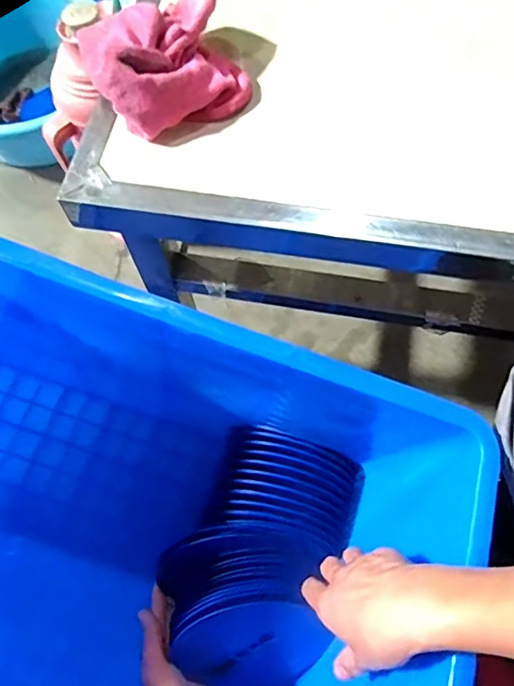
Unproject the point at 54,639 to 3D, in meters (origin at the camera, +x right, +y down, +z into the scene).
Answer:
(-0.261, 0.383, 0.672)

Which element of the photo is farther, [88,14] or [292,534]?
[88,14]

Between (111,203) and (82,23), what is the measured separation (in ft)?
1.26

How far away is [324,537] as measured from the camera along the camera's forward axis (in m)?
0.60

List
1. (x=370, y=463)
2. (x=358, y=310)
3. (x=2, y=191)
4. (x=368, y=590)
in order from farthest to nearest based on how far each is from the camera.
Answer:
(x=2, y=191)
(x=370, y=463)
(x=358, y=310)
(x=368, y=590)

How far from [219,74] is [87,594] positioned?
2.124ft

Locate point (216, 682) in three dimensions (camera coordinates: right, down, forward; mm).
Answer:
(-51, 424, 646)

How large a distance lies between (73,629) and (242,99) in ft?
2.19

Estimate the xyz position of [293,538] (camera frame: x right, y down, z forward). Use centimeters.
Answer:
(4.2, 22.1, 58.7)

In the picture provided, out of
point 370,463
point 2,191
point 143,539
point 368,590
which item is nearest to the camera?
point 368,590

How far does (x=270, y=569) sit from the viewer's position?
575mm

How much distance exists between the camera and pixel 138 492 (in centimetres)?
74.4

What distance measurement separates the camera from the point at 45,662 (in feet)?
2.17

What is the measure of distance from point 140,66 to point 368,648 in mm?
472

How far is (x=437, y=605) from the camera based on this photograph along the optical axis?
33.5 centimetres

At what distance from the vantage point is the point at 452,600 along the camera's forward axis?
13.10 inches

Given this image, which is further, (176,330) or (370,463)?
(370,463)

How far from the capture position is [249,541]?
23.19 inches

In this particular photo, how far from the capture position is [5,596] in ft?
2.20

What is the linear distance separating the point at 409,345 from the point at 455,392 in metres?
0.11

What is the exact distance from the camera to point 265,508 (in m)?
0.60

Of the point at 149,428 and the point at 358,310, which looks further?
the point at 149,428

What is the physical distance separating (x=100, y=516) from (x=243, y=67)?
58.6 centimetres
